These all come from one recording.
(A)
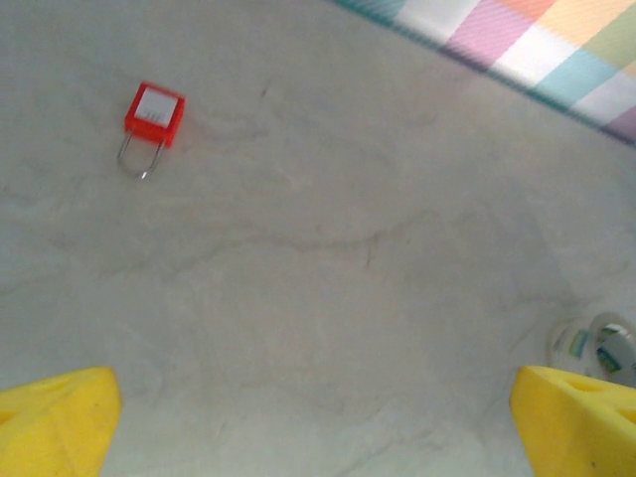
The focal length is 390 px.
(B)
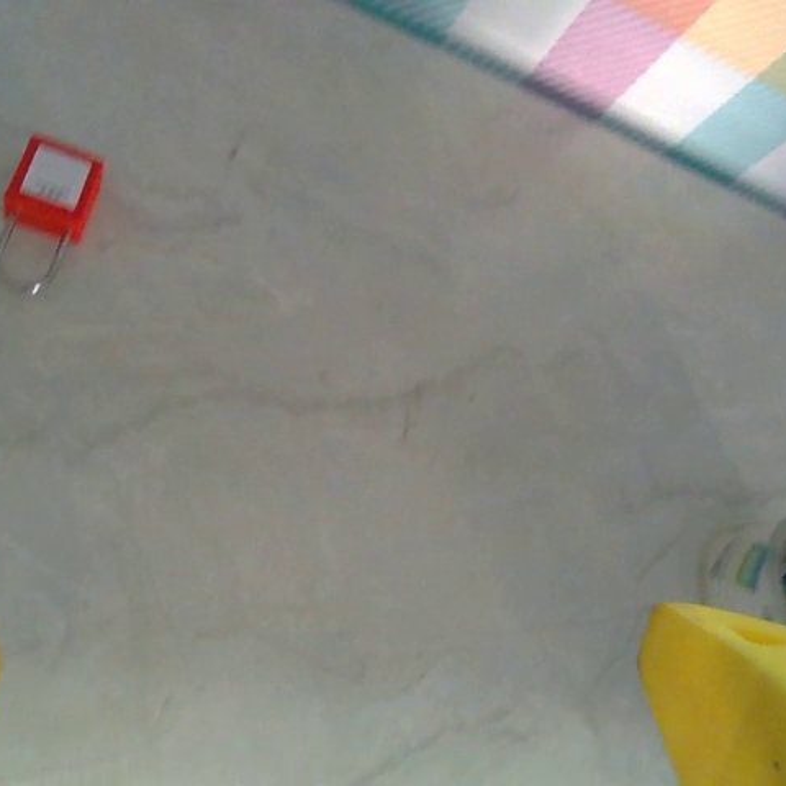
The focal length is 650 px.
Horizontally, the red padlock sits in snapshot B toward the left.
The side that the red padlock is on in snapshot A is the left.
